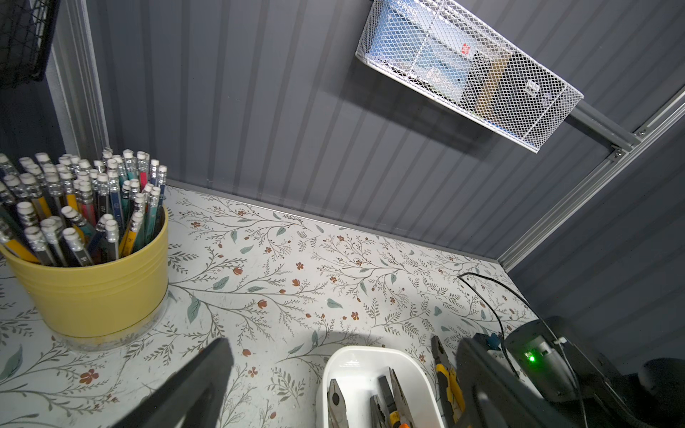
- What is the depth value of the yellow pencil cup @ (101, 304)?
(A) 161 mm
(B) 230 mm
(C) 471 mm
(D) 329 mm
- (B)
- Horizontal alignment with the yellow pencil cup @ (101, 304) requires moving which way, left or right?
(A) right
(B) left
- (B)
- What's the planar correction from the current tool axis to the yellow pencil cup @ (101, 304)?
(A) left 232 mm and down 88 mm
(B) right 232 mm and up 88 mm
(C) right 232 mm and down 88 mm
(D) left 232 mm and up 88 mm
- (A)
